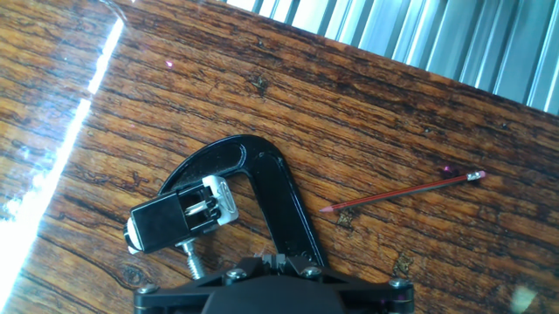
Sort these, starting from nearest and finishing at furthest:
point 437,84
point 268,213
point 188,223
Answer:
point 188,223 < point 268,213 < point 437,84

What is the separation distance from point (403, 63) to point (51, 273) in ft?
1.47

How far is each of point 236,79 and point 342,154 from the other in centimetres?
14.7

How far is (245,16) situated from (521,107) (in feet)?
1.07

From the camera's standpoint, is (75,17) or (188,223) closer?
(188,223)

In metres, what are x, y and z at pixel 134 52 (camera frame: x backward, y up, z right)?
(-0.451, 0.115, -0.168)

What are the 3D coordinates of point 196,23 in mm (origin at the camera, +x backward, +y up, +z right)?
(-454, 149, -98)

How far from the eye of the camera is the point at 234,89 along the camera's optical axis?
0.45 metres

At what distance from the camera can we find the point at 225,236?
0.43 metres

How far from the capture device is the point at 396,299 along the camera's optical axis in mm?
122

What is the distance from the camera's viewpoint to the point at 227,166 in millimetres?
421

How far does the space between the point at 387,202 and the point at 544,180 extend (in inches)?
6.80

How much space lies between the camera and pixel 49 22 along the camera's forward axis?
457 mm

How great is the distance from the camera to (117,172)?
1.432ft

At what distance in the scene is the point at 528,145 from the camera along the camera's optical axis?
0.43 m

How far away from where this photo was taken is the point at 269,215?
1.365 ft

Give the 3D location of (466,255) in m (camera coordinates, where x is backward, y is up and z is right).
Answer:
(-0.423, -0.109, 0.197)

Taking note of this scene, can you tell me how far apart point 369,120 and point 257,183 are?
5.64 inches

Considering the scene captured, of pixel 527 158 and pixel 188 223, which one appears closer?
pixel 188 223

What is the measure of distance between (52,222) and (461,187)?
0.45 meters

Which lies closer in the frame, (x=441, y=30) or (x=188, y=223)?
(x=188, y=223)

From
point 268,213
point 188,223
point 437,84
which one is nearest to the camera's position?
point 188,223

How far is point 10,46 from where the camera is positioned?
1.490ft
